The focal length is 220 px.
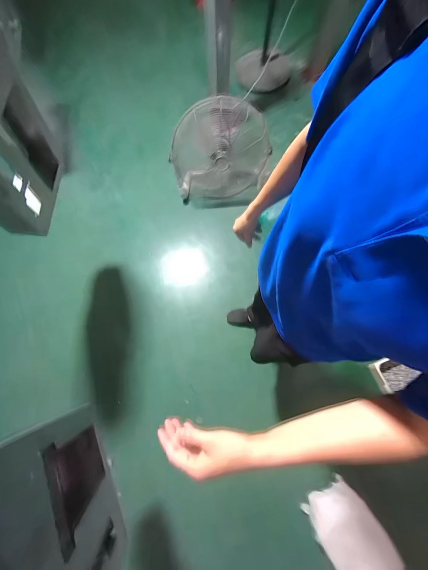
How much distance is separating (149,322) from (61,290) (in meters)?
0.515

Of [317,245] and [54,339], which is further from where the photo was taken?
[54,339]

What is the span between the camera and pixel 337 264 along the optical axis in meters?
0.221

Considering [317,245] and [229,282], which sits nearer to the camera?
[317,245]

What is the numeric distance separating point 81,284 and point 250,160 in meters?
1.194

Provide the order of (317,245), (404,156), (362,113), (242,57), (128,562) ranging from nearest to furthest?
1. (404,156)
2. (362,113)
3. (317,245)
4. (128,562)
5. (242,57)

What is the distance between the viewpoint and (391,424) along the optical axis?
0.275 meters

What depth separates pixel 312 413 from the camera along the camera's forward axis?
0.328 m

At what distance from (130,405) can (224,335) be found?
651mm

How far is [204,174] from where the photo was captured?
1.407 metres

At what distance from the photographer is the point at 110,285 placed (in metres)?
1.358

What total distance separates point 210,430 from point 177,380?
1.072 metres

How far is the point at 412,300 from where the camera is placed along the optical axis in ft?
0.573

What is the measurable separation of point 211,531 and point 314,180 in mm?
1939

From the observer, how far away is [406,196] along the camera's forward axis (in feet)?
0.516

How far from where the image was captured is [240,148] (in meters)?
1.215

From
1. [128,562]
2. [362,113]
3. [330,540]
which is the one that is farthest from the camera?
[128,562]

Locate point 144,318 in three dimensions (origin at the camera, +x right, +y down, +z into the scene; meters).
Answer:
(-0.431, 0.206, 1.380)

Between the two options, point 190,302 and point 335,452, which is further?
point 190,302

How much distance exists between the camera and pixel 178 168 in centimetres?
134.0

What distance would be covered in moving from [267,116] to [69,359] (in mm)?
2095

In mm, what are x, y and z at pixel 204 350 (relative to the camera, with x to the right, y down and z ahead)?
(-58, 413, 1411)

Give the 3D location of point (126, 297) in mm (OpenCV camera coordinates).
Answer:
(-539, 79, 1383)
